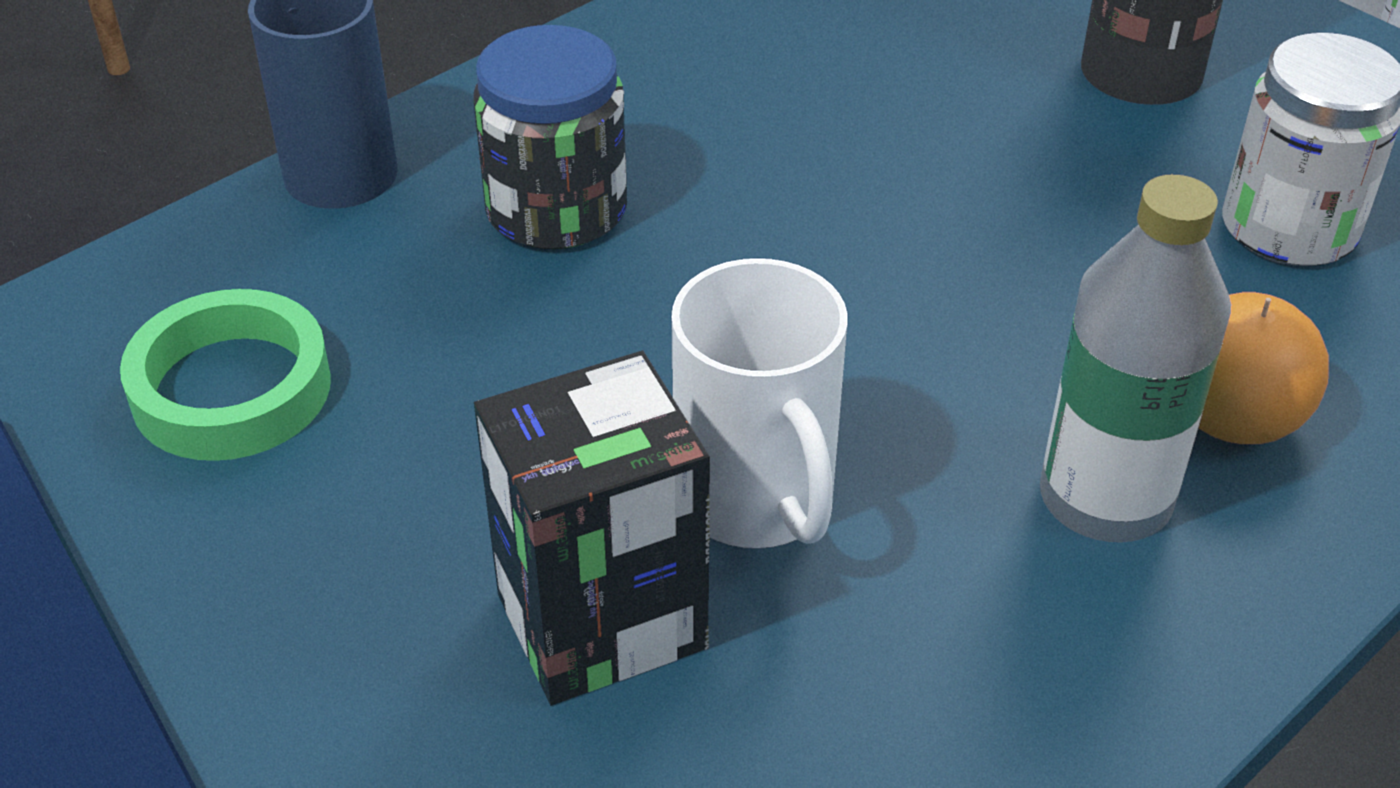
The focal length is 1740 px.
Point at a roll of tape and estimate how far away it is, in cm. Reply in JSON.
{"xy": [237, 421], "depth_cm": 83.3}
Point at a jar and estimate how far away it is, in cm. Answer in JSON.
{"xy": [551, 136], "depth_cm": 90.2}
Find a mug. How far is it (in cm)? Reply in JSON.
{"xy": [762, 405], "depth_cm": 74.3}
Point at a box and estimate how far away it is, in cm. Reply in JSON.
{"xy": [597, 523], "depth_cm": 67.8}
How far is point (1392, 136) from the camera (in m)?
0.90
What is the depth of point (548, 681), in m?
0.73
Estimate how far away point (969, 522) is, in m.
0.82
